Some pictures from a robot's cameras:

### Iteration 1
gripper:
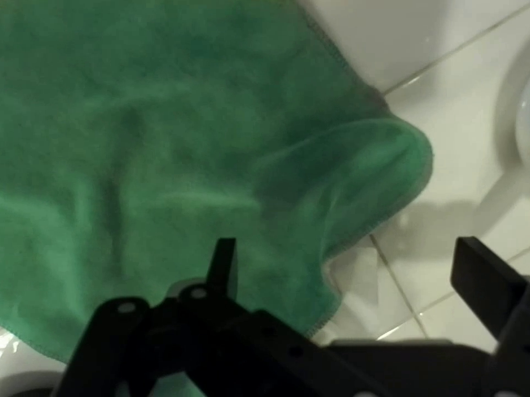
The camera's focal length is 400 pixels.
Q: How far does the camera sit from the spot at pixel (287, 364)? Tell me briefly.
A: Approximately 0.081m.
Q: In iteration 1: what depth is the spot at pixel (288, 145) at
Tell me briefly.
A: 0.181m, roughly.
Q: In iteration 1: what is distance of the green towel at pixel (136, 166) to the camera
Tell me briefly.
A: About 0.173m.

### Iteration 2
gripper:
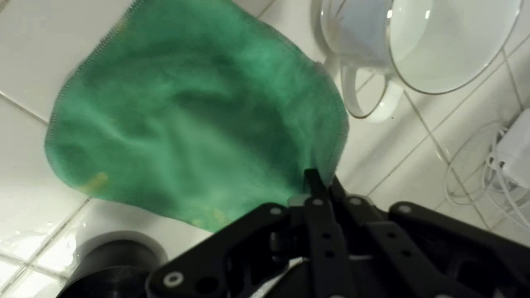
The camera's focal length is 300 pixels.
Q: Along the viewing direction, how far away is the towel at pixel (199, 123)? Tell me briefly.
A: I'd say 0.220m.

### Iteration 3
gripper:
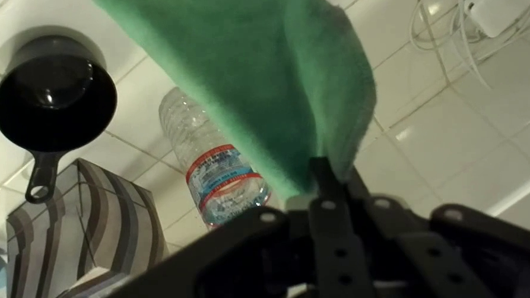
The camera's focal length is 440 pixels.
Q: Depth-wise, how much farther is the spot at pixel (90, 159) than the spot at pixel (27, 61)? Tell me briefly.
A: Looks like 0.146m.
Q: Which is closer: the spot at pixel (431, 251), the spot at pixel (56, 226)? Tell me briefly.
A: The spot at pixel (431, 251), by the look of it.
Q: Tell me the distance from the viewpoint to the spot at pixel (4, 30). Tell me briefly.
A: About 0.328m.

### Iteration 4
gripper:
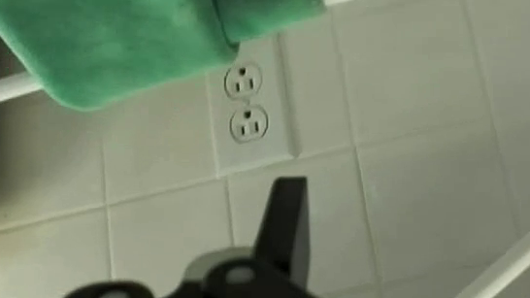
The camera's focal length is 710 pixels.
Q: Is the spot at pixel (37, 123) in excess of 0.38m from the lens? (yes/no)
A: Yes
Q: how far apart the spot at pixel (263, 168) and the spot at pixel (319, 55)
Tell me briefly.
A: Around 0.103m, point to point.
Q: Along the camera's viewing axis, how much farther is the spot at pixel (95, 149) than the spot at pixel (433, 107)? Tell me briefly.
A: The spot at pixel (95, 149) is 0.098m farther back.
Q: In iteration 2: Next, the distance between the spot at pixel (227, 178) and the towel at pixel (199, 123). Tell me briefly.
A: Looks like 0.047m.
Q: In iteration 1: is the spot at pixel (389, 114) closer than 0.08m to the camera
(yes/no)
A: No
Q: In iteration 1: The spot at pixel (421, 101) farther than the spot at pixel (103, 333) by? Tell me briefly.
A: by 0.086m
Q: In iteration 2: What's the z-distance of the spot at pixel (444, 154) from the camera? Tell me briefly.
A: Approximately 0.375m.
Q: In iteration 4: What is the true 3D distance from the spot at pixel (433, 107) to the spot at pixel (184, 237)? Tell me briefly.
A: Estimated: 0.224m.
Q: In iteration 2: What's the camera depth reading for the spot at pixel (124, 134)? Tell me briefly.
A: The camera is 0.224m from the spot at pixel (124, 134).
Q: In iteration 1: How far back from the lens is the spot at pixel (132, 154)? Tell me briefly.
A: 0.171m.
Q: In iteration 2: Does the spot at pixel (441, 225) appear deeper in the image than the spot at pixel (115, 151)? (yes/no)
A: No
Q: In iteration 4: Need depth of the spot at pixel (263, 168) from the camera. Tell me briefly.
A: Around 0.580m.
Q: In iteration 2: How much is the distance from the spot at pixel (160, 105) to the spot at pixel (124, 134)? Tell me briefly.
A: Roughly 0.035m in a straight line.
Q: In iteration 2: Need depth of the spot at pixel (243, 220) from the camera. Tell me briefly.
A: Looks like 0.114m.
